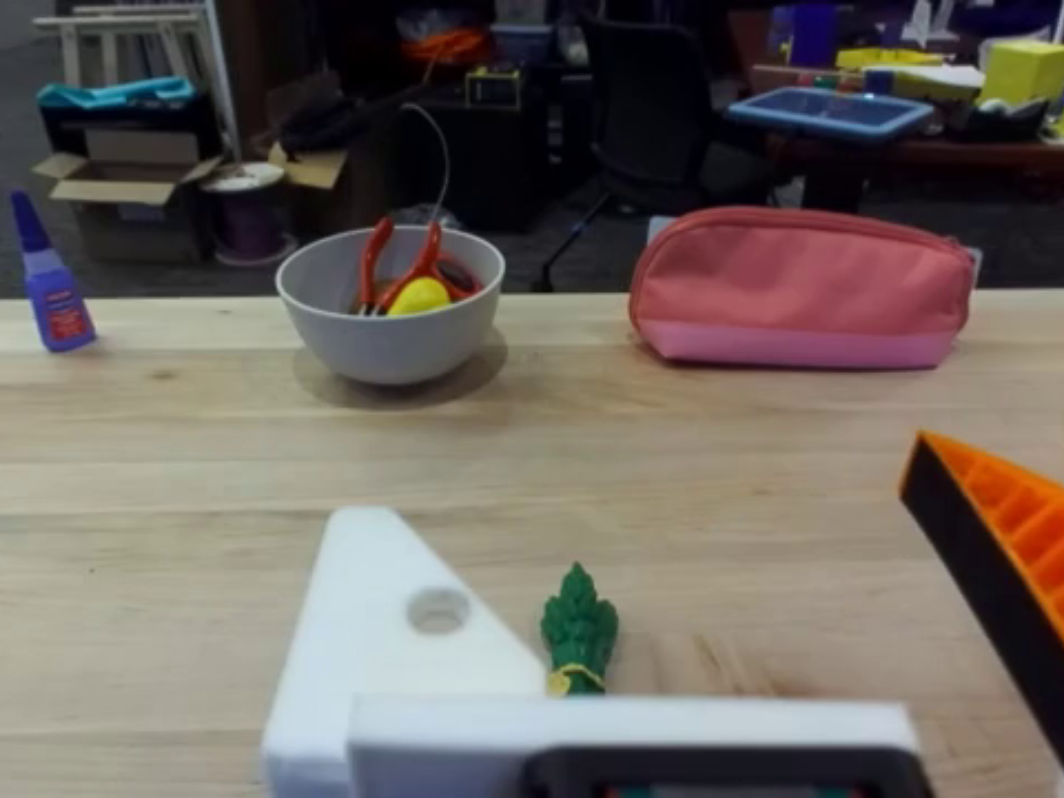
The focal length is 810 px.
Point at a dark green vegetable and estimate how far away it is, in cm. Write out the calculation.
Pixel: (577, 628)
Edge pixels: (541, 629), (617, 629)
Apparent size = 617 - 541 = 76 px
Real size ≈ 3.5 cm
Distance = focal length * real size / apparent size = 810 * 3.5 / 76 = 37.3 cm
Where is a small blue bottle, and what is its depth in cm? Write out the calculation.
Pixel: (54, 280)
Edge pixels: (20, 192), (72, 349)
Apparent size = sqrt((72 - 20)^2 + (349 - 192)^2) = 165 px
Real size ≈ 11.7 cm
Distance = focal length * real size / apparent size = 810 * 11.7 / 165 = 57.4 cm
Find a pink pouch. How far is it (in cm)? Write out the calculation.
Pixel: (799, 282)
Edge pixels: (633, 281), (969, 296)
Apparent size = sqrt((969 - 633)^2 + (296 - 281)^2) = 336 px
Real size ≈ 23.4 cm
Distance = focal length * real size / apparent size = 810 * 23.4 / 336 = 56.4 cm
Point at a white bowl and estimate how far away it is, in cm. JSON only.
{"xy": [393, 349], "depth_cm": 51.4}
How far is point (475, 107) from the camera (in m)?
3.20
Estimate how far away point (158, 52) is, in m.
3.30
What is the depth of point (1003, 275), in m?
2.76
